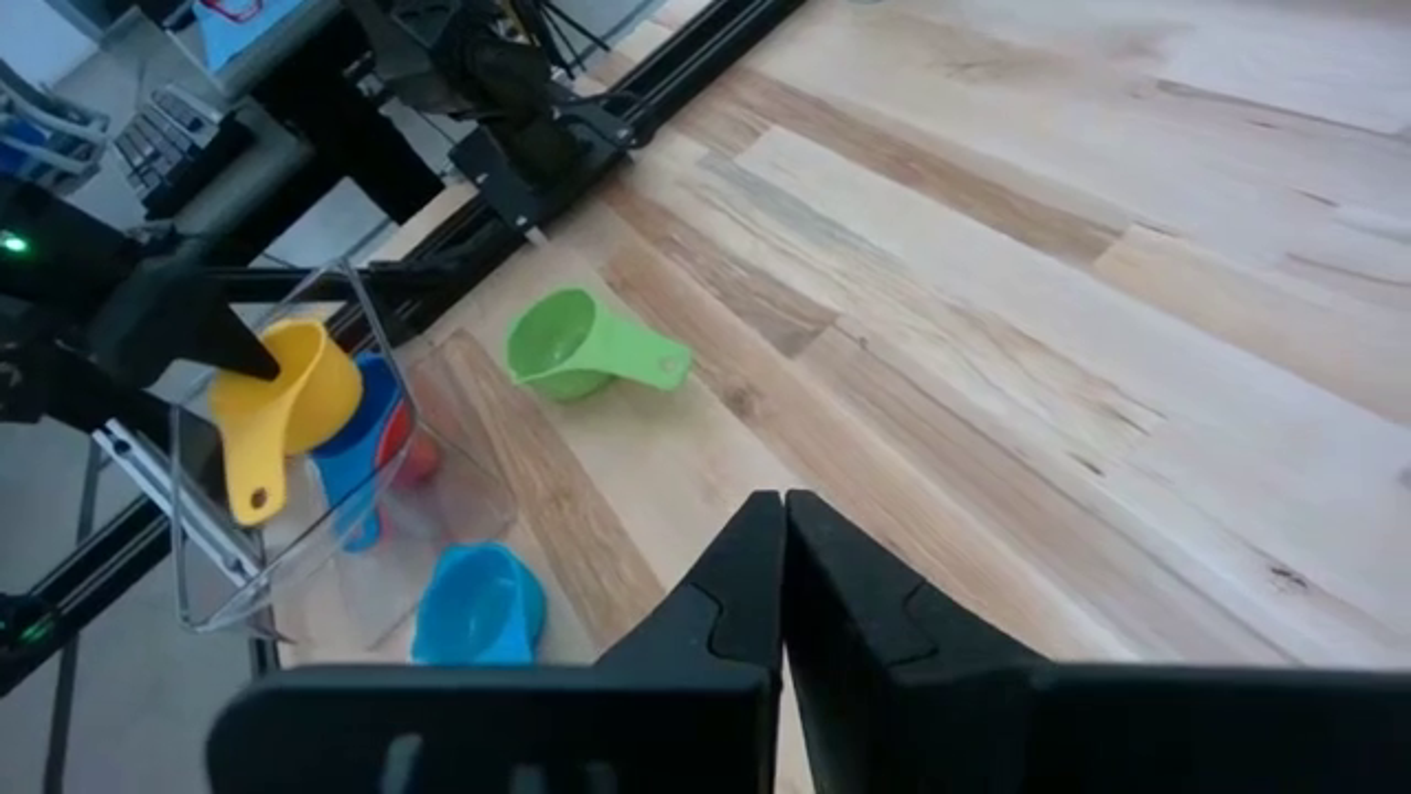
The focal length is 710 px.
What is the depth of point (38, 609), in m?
0.582
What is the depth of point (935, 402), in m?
0.352
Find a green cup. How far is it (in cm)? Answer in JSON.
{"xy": [580, 345], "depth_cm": 46.2}
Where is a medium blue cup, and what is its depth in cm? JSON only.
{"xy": [481, 603], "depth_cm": 39.1}
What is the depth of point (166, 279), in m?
0.330
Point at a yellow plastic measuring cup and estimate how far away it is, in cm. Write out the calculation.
Position in the image: (281, 415)
Opposite edges: (225, 472), (327, 337)
Size in the image = √((327 − 225)² + (472 − 337)²) = 169 px
Actual size ≈ 9.3 cm
Distance = focal length × actual size / size in the image = 710 × 9.3 / 169 = 39.1 cm
